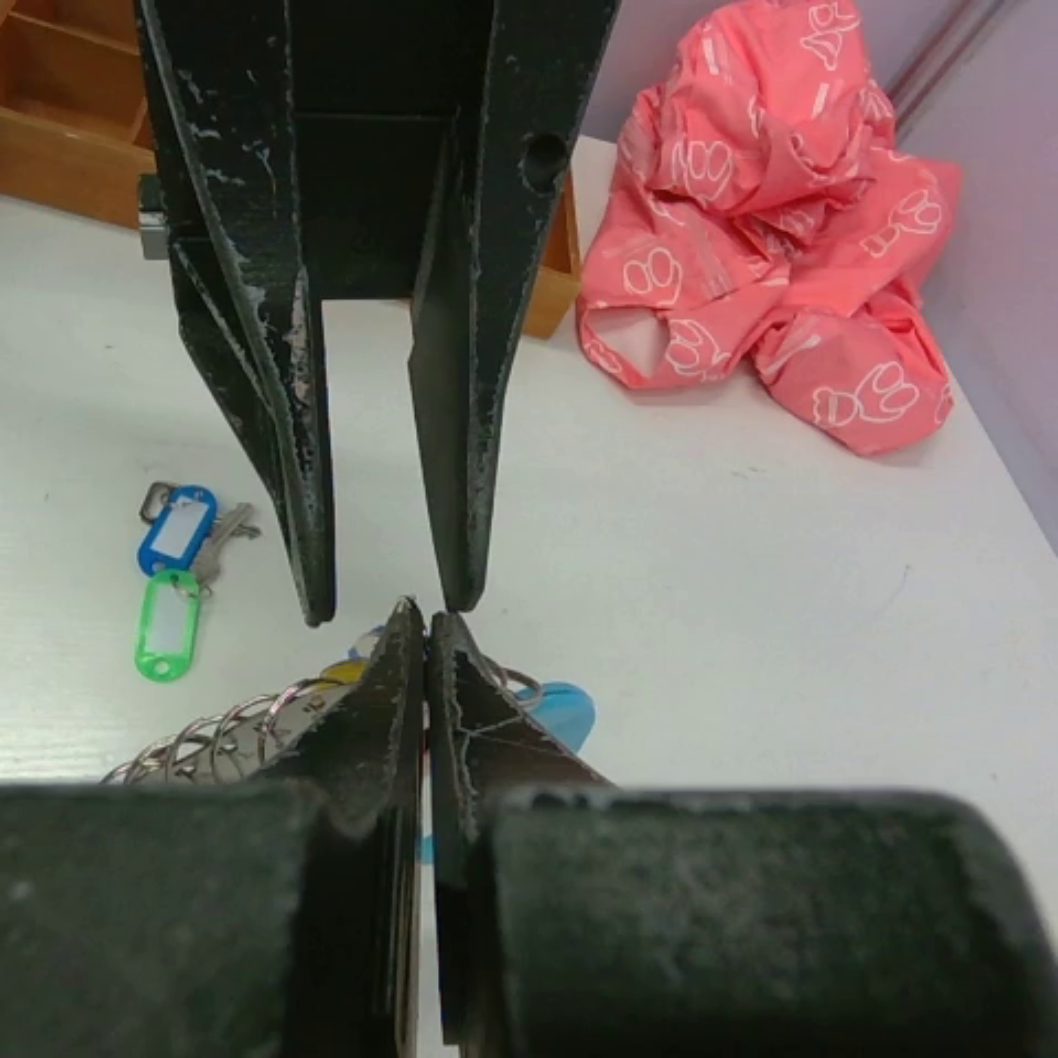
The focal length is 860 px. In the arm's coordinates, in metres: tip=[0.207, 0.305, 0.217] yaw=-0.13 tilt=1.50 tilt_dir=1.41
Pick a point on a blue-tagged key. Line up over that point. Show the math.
Blue-tagged key: at (179, 525)
Going straight down, the gripper lands at: (239, 887)
Offset right in the picture ≈ -0.045 m
Offset up in the picture ≈ 0.143 m
Picture right, in the arm's axes = (cos(yaw), sin(yaw)) = (cos(-0.13), sin(-0.13)) = (0.992, -0.130)
Picture up, in the arm's axes = (-sin(yaw), cos(yaw)) = (0.130, 0.992)
Move = offset right × picture right + offset up × picture up = -0.045 × (0.992, -0.130) + 0.143 × (0.130, 0.992) = (-0.026, 0.148) m
Goal = tip + move = (0.207, 0.305) + (-0.026, 0.148) = (0.181, 0.453) m
Distance to move = √((-0.026)² + 0.148²) = 0.150 m
Lined up already (within 0.02 m)? 0.150 ≥ 0.02, so no
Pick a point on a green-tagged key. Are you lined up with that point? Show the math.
Green-tagged key: at (164, 624)
Going straight down, the gripper lands at: (239, 887)
Offset right in the picture ≈ -0.043 m
Offset up in the picture ≈ 0.097 m
Picture right, in the arm's axes = (cos(yaw), sin(yaw)) = (cos(-0.13), sin(-0.13)) = (0.992, -0.130)
Picture up, in the arm's axes = (-sin(yaw), cos(yaw)) = (0.130, 0.992)
Move = offset right × picture right + offset up × picture up = -0.043 × (0.992, -0.130) + 0.097 × (0.130, 0.992) = (-0.030, 0.102) m
Goal = tip + move = (0.207, 0.305) + (-0.030, 0.102) = (0.177, 0.407) m
Distance to move = √((-0.030)² + 0.102²) = 0.106 m
Lined up (within 0.02 m)? 0.106 ≥ 0.02, so no
